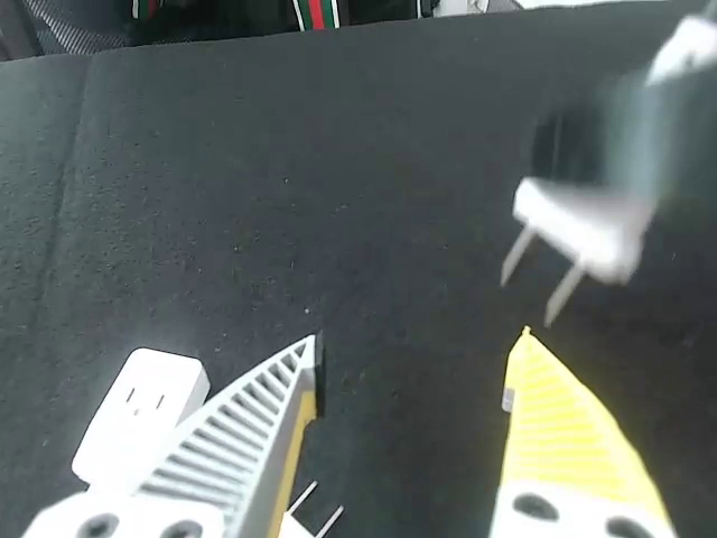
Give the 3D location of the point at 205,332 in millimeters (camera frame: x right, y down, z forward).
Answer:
(-64, 32, 233)

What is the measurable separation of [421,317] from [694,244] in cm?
16.0

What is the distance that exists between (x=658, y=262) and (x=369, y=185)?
0.523 ft

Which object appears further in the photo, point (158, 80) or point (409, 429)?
point (158, 80)

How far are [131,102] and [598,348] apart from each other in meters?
0.319

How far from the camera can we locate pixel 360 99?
355mm

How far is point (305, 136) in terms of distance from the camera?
32.7 cm

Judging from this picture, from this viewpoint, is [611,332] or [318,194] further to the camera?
[318,194]

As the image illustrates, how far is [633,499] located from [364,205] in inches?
8.84

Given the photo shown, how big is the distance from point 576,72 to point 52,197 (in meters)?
0.365

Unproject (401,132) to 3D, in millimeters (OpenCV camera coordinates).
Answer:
(36, -84, 331)

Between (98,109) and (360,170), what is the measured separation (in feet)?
0.598

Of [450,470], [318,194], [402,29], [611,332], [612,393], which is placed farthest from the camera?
[402,29]

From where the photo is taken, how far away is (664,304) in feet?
0.822

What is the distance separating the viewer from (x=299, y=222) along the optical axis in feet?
0.914

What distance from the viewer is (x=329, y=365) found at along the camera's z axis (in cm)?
22.3

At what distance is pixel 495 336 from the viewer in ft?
0.772

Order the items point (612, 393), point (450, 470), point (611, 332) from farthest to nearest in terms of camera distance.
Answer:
1. point (611, 332)
2. point (612, 393)
3. point (450, 470)

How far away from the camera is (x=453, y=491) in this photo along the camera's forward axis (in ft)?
0.628

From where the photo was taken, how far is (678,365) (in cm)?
22.8

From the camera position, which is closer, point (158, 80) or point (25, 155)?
point (25, 155)

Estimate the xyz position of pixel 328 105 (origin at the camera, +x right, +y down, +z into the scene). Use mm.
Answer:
(-12, -107, 349)

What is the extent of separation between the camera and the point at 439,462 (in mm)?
198
